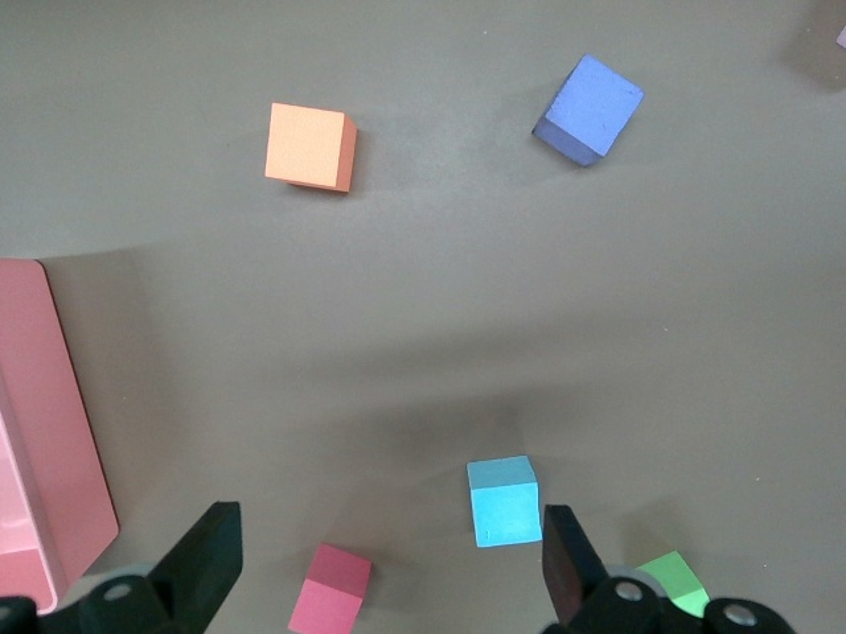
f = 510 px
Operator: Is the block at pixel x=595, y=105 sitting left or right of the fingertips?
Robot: Right.
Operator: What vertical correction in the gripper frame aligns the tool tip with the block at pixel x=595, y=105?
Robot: Up 21.5 centimetres.
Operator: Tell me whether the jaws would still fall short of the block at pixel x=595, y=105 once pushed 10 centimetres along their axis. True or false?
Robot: True.
